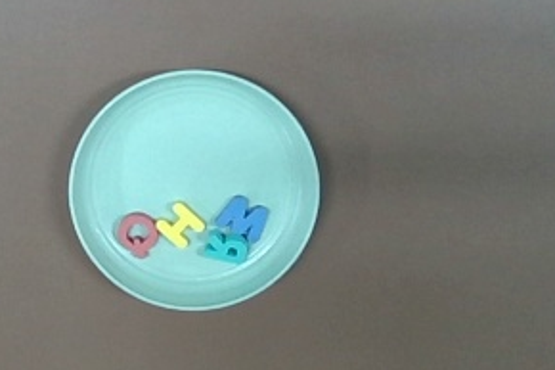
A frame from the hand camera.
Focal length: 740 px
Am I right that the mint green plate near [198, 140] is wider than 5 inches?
yes
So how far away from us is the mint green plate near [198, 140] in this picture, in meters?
0.605 meters
